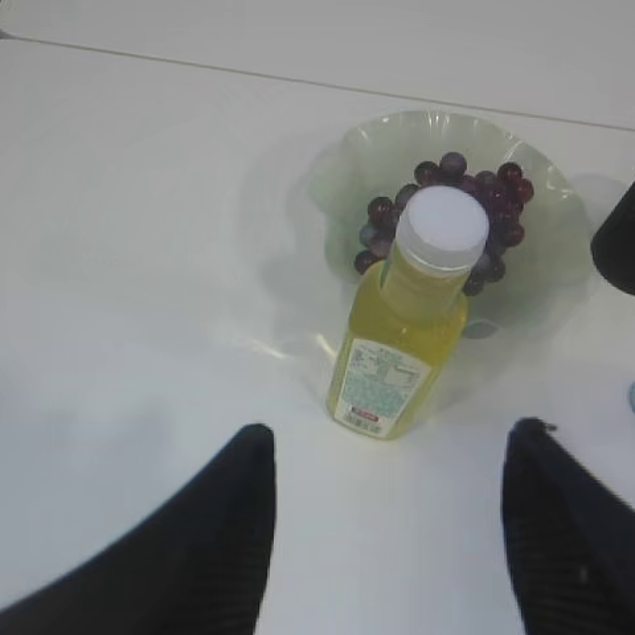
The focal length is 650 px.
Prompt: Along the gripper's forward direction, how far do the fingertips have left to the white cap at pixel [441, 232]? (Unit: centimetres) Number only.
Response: 17.8

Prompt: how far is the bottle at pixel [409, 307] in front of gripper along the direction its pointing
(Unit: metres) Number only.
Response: 0.198

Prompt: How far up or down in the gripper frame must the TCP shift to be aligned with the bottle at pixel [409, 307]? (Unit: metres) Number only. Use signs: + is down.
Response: 0.048

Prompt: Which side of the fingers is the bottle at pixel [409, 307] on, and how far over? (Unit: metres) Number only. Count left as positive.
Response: -0.011

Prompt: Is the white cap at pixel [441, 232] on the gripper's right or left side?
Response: right

